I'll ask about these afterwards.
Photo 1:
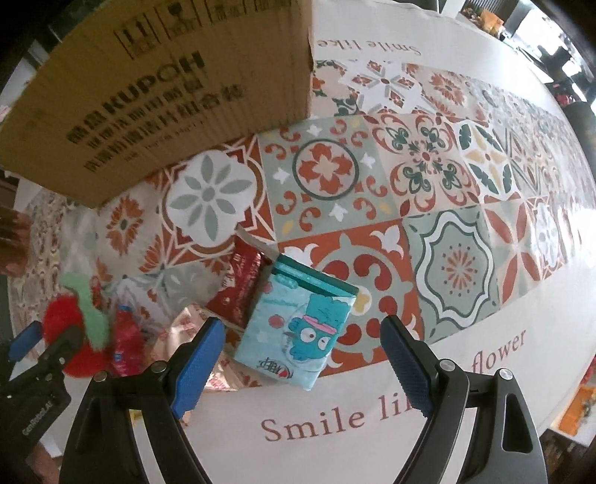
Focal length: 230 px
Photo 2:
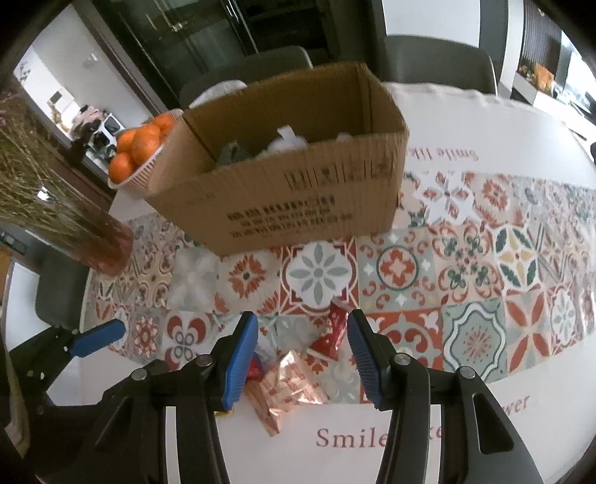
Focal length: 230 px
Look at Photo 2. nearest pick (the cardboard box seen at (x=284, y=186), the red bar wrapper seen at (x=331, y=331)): the cardboard box
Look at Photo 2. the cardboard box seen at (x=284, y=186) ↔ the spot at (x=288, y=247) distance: 11.7cm
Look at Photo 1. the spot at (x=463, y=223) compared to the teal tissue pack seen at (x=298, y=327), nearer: the teal tissue pack seen at (x=298, y=327)
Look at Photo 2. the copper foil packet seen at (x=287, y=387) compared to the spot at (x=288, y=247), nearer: the copper foil packet seen at (x=287, y=387)
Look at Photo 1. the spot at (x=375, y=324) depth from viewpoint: 15.0cm
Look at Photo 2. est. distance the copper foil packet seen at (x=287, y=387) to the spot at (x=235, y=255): 18.5cm
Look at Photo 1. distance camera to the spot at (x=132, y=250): 15.9cm
